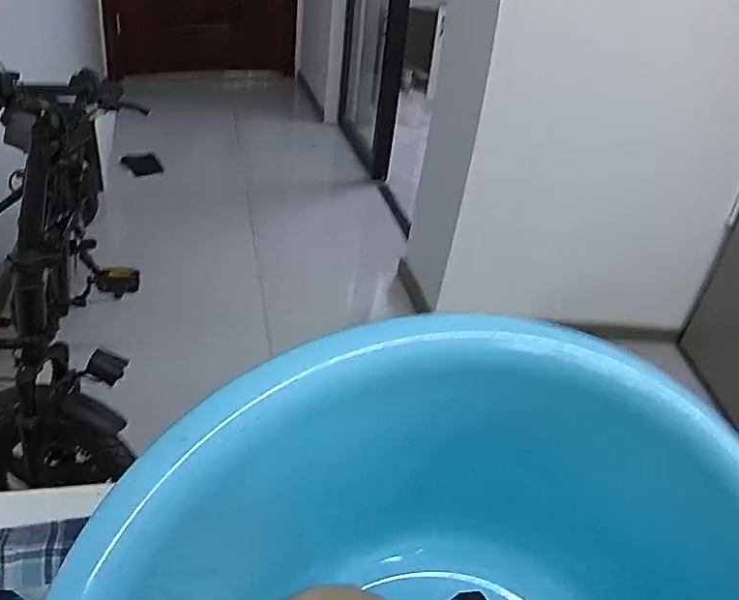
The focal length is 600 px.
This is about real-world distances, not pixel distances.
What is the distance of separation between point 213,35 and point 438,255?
8.524 feet

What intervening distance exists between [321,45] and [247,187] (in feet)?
4.371

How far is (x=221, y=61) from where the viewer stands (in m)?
3.563

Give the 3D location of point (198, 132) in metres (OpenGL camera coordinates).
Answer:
(-0.797, 0.860, -2.804)

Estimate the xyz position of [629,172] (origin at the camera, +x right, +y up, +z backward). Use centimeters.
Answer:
(74.1, 38.7, -155.4)

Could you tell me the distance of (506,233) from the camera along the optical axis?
161.7cm

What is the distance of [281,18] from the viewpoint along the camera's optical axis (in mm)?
3478

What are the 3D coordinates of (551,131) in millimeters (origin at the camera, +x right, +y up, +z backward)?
(479, 446, -1450)

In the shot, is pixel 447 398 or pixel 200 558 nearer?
pixel 200 558

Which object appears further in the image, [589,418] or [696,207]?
[696,207]

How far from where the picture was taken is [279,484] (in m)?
0.201

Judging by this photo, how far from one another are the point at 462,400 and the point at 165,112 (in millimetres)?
3170

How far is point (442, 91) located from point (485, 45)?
0.899 feet

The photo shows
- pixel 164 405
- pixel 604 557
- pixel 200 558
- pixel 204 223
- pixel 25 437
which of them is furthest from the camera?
pixel 204 223

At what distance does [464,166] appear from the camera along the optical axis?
4.945 feet

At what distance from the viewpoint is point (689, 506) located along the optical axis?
0.767 ft

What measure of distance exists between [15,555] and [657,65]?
1669 millimetres

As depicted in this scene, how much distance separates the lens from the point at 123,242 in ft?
6.326

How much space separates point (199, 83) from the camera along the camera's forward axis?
11.396 feet

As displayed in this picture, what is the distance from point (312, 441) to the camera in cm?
20.5

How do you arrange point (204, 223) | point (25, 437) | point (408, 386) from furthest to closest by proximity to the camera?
point (204, 223) > point (25, 437) > point (408, 386)

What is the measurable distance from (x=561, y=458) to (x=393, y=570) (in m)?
0.096

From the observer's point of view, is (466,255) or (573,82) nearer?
(573,82)
